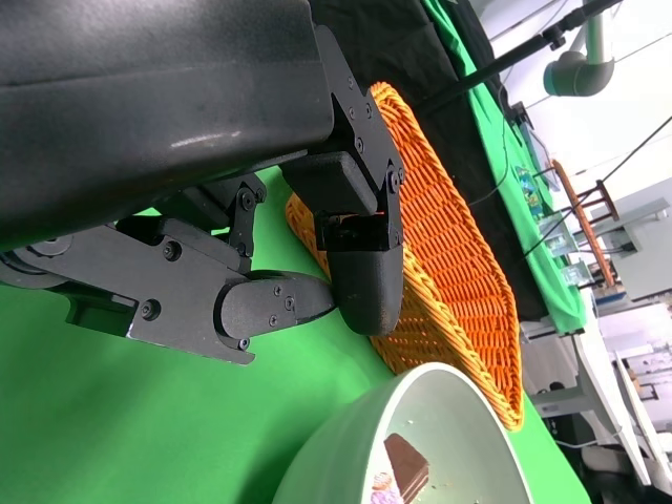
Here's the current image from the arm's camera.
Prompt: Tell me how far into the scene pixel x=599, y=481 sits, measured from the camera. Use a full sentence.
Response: The estimated depth of pixel x=599, y=481 from the camera is 1639mm.

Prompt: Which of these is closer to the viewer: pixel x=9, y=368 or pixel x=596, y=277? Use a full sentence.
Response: Of pixel x=9, y=368 and pixel x=596, y=277, the one in front from the camera's view is pixel x=9, y=368.

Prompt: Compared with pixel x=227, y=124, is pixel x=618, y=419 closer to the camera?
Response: No.

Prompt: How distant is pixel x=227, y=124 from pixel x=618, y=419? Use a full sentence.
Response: A string stretched from pixel x=618, y=419 to pixel x=227, y=124 would measure 1495mm.

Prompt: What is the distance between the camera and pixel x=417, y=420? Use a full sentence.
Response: The z-distance from the camera to pixel x=417, y=420 is 304mm.

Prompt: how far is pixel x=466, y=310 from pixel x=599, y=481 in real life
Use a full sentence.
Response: The estimated distance from pixel x=466, y=310 to pixel x=599, y=481 is 1698mm.

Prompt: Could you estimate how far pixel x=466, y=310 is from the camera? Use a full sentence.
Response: Measured from the camera, pixel x=466, y=310 is 474mm away.

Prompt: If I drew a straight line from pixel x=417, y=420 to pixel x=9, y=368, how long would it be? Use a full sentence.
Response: The distance separating pixel x=417, y=420 and pixel x=9, y=368 is roughly 248mm.

